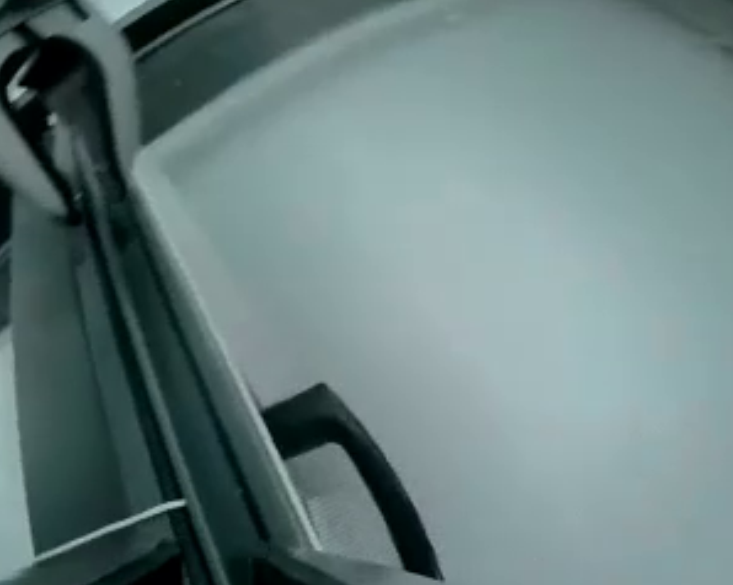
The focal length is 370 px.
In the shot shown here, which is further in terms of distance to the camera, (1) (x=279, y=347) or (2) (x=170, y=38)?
(2) (x=170, y=38)

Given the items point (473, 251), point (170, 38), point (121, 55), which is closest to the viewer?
point (121, 55)

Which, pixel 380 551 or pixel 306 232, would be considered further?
pixel 306 232

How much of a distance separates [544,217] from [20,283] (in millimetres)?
366

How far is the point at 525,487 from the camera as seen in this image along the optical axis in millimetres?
179

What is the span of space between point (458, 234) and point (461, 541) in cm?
18.2

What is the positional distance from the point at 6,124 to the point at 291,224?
0.199m

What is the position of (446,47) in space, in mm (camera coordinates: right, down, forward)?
(98, -253, 389)

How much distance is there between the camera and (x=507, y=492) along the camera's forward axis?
17.9 centimetres

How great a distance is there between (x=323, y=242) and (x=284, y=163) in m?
0.100

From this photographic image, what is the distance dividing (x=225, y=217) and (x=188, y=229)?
0.035 metres

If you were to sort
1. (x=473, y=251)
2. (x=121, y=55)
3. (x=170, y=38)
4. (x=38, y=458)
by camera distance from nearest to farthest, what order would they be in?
(x=38, y=458) → (x=121, y=55) → (x=473, y=251) → (x=170, y=38)

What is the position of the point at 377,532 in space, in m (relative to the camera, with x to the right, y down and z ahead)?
(0.012, 0.110, 0.159)

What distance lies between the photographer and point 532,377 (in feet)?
0.686

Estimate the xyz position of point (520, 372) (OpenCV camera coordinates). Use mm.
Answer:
(85, 41, 211)

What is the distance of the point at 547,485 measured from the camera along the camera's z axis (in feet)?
0.588

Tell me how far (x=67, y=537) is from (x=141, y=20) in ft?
1.583

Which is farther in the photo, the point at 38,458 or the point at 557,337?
the point at 557,337

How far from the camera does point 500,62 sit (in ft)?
1.197

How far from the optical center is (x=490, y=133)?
311mm

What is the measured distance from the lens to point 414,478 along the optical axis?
18.5 centimetres

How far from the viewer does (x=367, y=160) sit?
30.8cm

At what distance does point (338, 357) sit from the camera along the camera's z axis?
223mm
